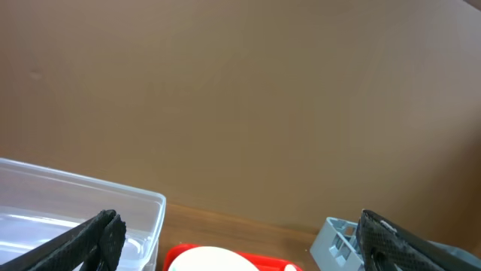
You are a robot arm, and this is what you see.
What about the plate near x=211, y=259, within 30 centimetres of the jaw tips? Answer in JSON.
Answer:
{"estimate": false}
